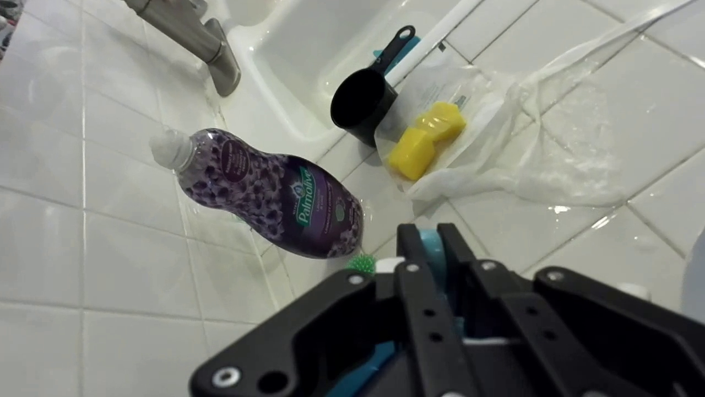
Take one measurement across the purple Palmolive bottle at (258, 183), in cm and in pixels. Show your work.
True size ≈ 6.8 cm
Edges: (240, 218), (275, 153)
Size in the image = √((275 - 240)² + (218 - 153)²) = 74 px
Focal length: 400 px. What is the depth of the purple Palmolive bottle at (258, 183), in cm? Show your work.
Distance = focal length · true size / size in the image = 400 · 6.8 / 74 = 36.8 cm
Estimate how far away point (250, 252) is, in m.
0.554
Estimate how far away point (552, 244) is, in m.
0.347
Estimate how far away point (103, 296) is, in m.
0.348
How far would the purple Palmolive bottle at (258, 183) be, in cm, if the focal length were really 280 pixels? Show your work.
Distance = focal length · true size / size in the image = 280 · 6.8 / 74 = 25.7 cm
